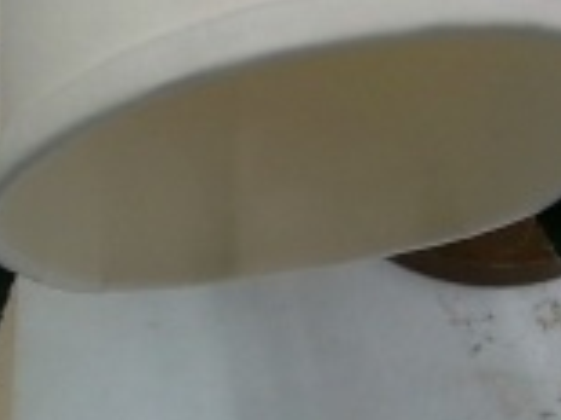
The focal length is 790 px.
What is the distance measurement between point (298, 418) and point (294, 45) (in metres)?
0.192

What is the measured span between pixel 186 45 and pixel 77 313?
221 mm

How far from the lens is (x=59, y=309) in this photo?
0.270 meters

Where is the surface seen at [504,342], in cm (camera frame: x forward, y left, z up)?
(25.6, -6.9, -4.0)

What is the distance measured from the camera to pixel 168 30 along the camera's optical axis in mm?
63

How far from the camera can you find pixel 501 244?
271mm

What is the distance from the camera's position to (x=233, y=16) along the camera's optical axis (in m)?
0.061

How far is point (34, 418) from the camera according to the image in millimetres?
239

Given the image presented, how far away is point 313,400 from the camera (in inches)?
9.55

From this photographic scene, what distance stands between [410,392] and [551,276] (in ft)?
0.223

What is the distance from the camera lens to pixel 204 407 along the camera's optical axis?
0.241 metres

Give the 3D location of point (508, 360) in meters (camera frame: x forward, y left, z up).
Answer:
(0.252, -0.069, -0.045)

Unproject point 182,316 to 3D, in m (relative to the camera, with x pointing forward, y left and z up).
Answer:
(0.266, 0.033, -0.035)

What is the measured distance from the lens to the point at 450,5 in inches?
2.47

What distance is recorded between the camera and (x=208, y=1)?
0.063 m
